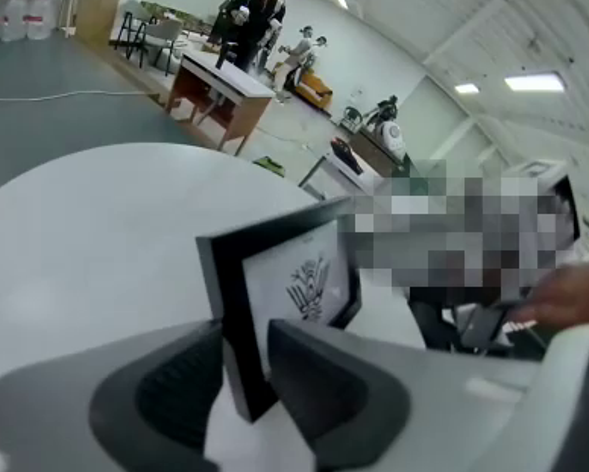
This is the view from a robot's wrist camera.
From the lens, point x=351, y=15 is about 421 cm away.
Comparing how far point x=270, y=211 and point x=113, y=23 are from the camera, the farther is point x=113, y=23.
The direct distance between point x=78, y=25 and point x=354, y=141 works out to 415 cm.
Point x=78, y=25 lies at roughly 131 cm from the camera.
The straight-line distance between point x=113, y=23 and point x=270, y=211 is 404 cm.
